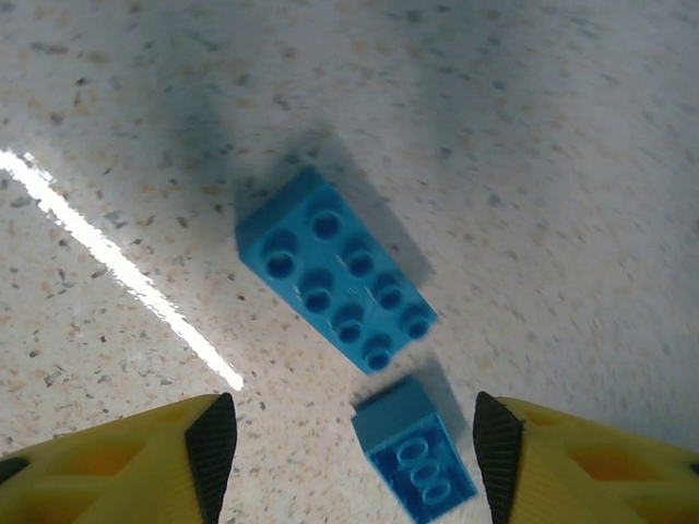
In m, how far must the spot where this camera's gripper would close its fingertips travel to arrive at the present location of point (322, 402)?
0.08

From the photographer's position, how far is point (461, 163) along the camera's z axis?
142 millimetres

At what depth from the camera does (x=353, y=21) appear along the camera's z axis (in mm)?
114

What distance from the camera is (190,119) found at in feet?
0.37

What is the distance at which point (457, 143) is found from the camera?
5.45 inches

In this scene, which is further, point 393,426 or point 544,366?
point 544,366

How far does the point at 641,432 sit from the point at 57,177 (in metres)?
0.32

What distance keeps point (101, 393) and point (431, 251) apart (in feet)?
0.40

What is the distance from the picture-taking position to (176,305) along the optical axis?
0.13 metres

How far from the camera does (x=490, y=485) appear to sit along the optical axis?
3.32 inches

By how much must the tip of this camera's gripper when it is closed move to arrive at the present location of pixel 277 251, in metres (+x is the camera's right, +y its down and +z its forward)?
(-0.020, -0.037, 0.018)

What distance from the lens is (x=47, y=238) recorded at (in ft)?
0.37

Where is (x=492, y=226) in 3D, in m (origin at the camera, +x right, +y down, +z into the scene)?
(0.053, -0.013, 0.157)

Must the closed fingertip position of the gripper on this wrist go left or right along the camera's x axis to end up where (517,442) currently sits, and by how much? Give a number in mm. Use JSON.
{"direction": "right", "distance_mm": 27}

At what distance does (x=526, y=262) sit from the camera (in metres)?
0.17

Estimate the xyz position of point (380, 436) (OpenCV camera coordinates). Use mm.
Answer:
(12, 65, 157)

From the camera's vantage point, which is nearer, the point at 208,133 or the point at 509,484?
the point at 509,484

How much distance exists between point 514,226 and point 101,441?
0.473 feet

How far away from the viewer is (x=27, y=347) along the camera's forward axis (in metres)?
0.12

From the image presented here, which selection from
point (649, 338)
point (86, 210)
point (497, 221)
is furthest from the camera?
point (649, 338)

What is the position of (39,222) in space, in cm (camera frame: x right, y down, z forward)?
(-8.2, -1.0, 11.2)

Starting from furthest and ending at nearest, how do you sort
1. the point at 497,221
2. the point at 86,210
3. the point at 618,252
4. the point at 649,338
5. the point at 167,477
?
the point at 649,338, the point at 618,252, the point at 497,221, the point at 86,210, the point at 167,477

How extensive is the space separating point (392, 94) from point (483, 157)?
0.04 m

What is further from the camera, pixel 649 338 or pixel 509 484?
pixel 649 338

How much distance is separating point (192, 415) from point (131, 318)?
0.07 meters

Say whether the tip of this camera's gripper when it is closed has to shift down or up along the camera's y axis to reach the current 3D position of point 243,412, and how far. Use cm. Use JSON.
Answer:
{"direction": "down", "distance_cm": 2.2}

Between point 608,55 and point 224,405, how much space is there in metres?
0.16
